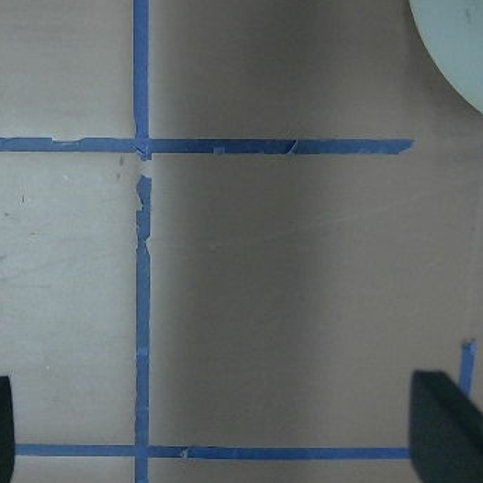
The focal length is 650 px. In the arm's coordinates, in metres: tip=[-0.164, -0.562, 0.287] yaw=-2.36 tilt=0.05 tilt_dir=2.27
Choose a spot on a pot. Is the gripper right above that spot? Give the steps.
Pot: at (468, 27)
Spot straight below the gripper: (178, 170)
Offset right in the picture ≈ 0.147 m
Offset up in the picture ≈ 0.090 m
Picture right, in the arm's axes = (cos(yaw), sin(yaw)) = (cos(-2.36), sin(-2.36)) = (-0.710, -0.704)
Picture up, in the arm's axes = (-sin(yaw), cos(yaw)) = (0.704, -0.710)
Move = offset right × picture right + offset up × picture up = 0.147 × (-0.710, -0.704) + 0.090 × (0.704, -0.710) = (-0.041, -0.167) m
New position = tip + move = (-0.164, -0.562) + (-0.041, -0.167) = (-0.205, -0.729) m
Length of the move = √((-0.041)² + (-0.167)²) = 0.172 m
Lined up (within 0.02 m)? 0.172 ≥ 0.02, so no
